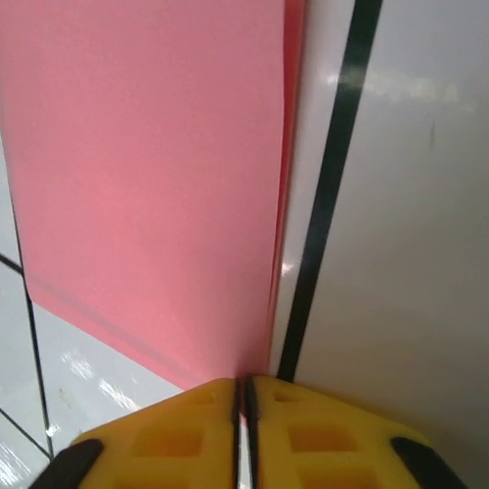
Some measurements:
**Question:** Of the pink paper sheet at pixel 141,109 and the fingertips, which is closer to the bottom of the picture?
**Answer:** The fingertips

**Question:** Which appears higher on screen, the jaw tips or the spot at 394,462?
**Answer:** The jaw tips

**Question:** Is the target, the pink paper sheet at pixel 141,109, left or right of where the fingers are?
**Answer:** Left

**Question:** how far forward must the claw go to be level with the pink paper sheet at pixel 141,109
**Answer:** 20 millimeters

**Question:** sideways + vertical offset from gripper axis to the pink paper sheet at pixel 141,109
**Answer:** 22 millimeters left; 61 millimeters up

